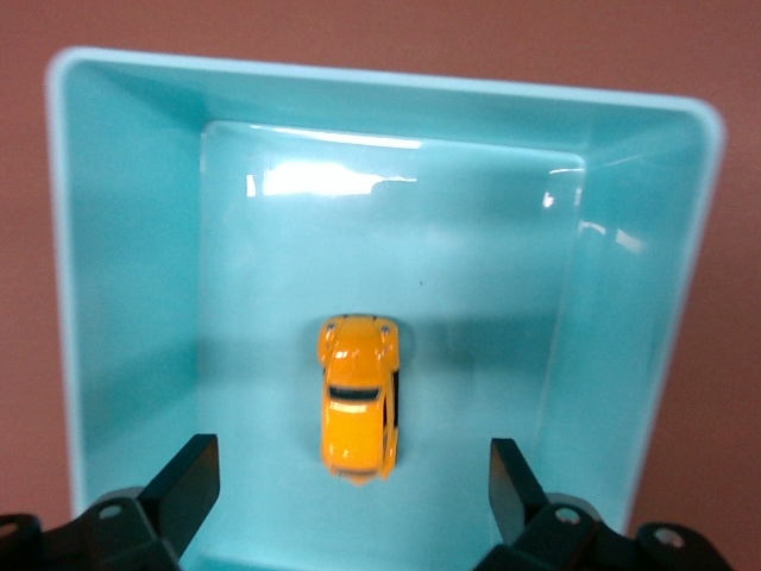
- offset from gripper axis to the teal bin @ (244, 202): 7 centimeters left and 10 centimeters up
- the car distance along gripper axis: 10 centimeters
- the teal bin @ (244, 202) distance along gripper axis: 11 centimeters
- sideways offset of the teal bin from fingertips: 7 centimeters left
